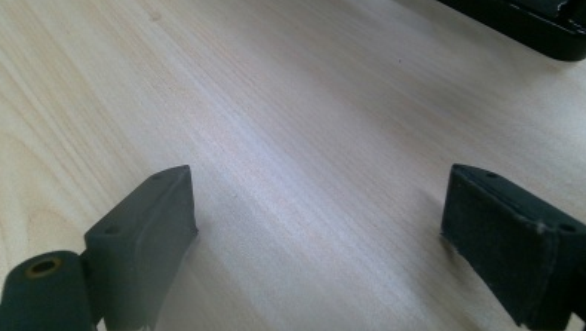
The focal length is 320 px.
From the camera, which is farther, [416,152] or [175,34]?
[175,34]

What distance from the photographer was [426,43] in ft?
0.47

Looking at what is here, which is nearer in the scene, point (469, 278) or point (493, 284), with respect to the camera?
point (493, 284)

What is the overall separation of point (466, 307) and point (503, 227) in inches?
1.44

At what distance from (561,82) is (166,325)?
17.0cm

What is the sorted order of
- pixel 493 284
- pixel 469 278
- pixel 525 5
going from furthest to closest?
1. pixel 525 5
2. pixel 469 278
3. pixel 493 284

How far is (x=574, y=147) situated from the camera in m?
0.12

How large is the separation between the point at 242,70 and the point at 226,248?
0.247 feet

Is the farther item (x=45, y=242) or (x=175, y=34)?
(x=175, y=34)

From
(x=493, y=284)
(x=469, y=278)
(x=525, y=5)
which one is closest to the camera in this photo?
(x=493, y=284)

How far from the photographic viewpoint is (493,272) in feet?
0.23

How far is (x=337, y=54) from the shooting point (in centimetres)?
14.0

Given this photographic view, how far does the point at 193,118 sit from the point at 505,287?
110 millimetres

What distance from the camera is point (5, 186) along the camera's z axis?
0.11m

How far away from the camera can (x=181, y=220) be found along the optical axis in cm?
8.2

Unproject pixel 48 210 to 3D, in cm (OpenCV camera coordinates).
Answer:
(-8.2, 1.5, 10.6)

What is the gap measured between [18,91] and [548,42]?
0.22 meters

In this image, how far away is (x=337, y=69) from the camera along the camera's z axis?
136 millimetres

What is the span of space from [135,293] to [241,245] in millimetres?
42

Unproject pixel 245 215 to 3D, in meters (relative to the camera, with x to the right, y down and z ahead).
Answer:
(-0.015, 0.016, 0.105)

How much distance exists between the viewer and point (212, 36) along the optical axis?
5.76 inches

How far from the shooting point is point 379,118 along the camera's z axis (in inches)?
4.86

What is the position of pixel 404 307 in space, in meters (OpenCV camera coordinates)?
(0.032, 0.041, 0.092)
